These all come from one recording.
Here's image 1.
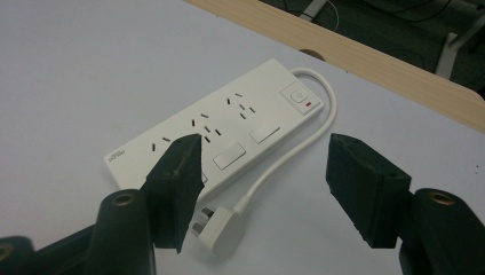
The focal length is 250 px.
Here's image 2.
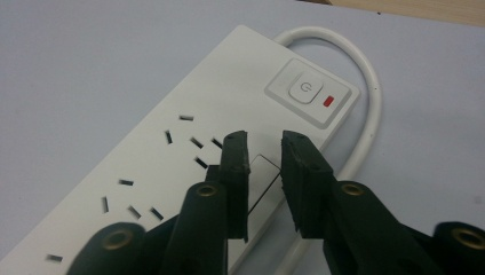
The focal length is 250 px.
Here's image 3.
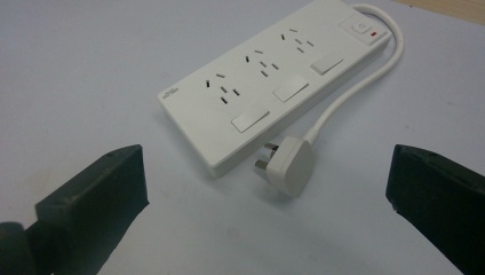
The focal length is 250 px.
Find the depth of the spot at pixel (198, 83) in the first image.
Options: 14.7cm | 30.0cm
30.0cm

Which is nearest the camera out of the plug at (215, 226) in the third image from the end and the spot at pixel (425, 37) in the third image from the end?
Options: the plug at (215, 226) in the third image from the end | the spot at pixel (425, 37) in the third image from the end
the plug at (215, 226) in the third image from the end

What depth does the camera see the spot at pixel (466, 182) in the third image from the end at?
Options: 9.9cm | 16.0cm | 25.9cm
25.9cm

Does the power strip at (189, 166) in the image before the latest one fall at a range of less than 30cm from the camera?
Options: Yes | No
Yes

